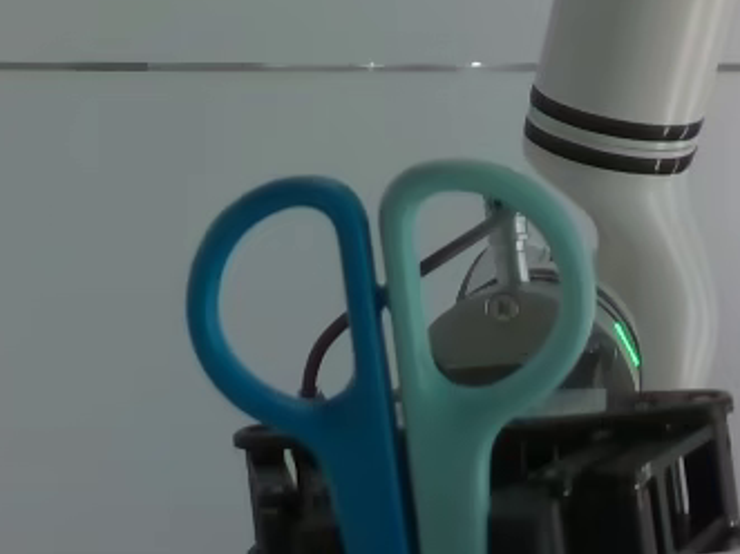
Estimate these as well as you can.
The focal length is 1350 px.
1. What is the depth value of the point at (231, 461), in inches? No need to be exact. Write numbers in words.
Thirty-four inches.
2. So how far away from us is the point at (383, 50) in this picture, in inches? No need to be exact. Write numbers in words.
Thirty-two inches.
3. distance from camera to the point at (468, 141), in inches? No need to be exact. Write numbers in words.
Thirty-three inches.
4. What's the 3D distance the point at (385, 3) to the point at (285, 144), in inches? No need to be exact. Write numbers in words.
Four inches.
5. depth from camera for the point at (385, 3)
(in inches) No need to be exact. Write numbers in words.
Thirty-one inches.
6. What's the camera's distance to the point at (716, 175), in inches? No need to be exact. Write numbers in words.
Thirty-five inches.
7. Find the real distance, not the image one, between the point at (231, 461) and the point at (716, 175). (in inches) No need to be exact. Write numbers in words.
Fourteen inches.
